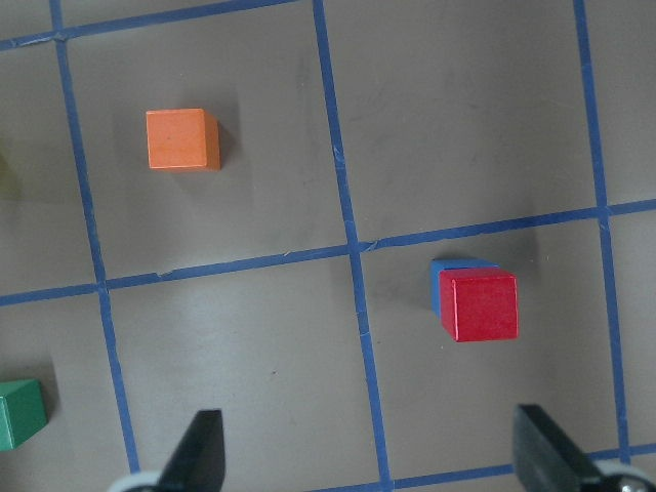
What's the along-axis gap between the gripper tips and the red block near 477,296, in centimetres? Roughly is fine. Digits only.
20
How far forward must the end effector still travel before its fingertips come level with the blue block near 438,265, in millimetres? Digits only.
270
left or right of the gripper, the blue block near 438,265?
right
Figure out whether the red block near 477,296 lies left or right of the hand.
right
